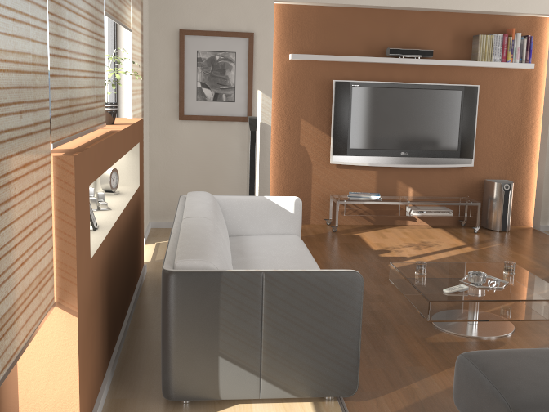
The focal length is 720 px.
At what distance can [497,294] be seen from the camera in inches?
167

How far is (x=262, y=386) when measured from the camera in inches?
131

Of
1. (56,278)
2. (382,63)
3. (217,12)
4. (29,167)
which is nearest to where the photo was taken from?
(29,167)

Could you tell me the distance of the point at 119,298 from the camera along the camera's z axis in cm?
414

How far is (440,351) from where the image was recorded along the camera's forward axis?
414cm

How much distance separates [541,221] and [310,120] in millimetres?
2780

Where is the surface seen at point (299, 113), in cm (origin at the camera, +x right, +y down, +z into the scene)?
(27, -98, 769)

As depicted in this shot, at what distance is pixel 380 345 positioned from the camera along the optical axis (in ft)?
13.8

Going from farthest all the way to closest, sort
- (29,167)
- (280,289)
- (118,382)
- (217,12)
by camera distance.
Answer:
(217,12), (118,382), (280,289), (29,167)

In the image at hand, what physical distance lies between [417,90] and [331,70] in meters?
0.95

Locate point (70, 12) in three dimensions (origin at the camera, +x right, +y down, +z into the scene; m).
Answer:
(-0.84, -0.80, 3.03)

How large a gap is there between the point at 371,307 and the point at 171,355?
201 cm

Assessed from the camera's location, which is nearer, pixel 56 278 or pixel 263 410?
pixel 56 278

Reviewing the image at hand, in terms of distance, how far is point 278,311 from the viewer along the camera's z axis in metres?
3.28

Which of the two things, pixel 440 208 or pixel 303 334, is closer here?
pixel 303 334

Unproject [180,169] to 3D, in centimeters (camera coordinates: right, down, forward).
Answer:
(-95, -37, 742)

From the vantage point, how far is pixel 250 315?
3.27m

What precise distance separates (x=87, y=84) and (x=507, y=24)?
561 centimetres

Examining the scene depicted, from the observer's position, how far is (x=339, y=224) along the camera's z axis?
7.93 metres

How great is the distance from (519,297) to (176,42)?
442 cm

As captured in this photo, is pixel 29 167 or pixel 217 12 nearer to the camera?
pixel 29 167

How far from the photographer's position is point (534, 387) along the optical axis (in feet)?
9.22

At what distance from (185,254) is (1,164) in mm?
1395
